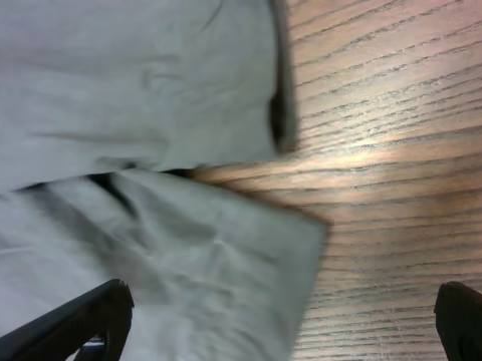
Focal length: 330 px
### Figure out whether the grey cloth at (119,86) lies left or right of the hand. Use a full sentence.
With respect to the fingers, the grey cloth at (119,86) is located on the left.

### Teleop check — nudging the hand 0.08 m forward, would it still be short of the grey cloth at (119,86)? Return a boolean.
True

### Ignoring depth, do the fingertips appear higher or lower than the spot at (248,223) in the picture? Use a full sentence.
In the picture, the fingertips appear lower than the spot at (248,223).

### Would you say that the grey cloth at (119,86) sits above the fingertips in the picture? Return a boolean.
True.

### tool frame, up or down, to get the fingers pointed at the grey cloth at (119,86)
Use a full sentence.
In the gripper's frame, pointing straight at the grey cloth at (119,86) requires the gripper to move up.

